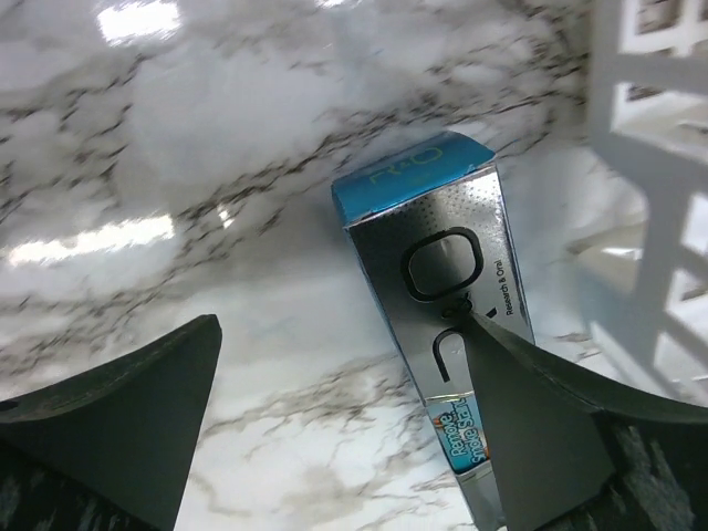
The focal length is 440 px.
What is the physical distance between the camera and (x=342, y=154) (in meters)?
0.15

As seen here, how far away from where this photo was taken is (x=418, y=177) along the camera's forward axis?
13.1 centimetres

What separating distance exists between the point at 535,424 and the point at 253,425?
0.498 feet

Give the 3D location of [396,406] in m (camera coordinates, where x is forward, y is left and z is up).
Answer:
(0.218, -0.020, -0.070)

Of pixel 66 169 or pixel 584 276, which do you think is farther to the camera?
pixel 584 276

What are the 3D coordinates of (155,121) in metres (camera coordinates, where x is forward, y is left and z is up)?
(0.137, 0.064, 0.047)

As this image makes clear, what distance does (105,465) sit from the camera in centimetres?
8.1

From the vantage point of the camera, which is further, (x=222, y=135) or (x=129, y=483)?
(x=222, y=135)

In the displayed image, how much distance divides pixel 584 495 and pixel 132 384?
89 mm

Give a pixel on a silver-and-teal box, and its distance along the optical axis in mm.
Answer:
[443, 254], 135 mm

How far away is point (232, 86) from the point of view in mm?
136

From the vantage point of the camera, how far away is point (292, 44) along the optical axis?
0.437 ft

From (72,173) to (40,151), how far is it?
1.0cm

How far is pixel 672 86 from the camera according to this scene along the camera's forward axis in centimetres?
10.5

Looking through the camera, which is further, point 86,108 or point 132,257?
point 132,257

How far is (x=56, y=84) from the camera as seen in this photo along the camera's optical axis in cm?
12.7

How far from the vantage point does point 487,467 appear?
7.19 inches

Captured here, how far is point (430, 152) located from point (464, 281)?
0.04 m
